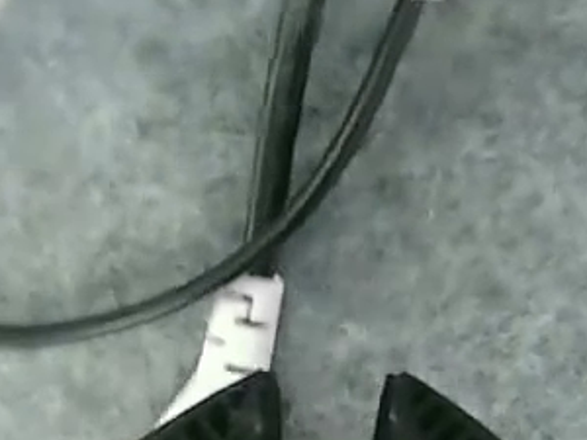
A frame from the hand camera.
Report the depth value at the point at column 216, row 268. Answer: Approximately 13.1 centimetres.
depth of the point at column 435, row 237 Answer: Around 13.1 centimetres.
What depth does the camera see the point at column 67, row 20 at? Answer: I'd estimate 12.7 centimetres.
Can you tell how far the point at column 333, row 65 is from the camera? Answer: It's roughly 12.6 centimetres from the lens.
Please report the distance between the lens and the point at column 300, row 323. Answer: It's roughly 13.6 centimetres from the lens.
